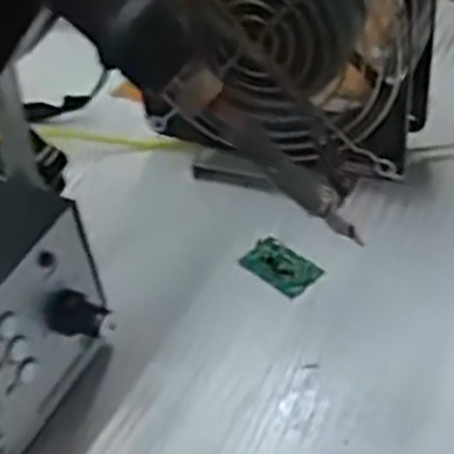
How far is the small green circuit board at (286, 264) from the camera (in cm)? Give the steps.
Endpoints: (253, 245), (312, 285)
Actual size ~ 2.8 cm
Size in the image = sqrt((312 - 253)**2 + (285 - 245)**2) = 71 px
Focal length ~ 850 px
Distance = focal length * actual size / size in the image = 850 * 2.8 / 71 = 33.5 cm
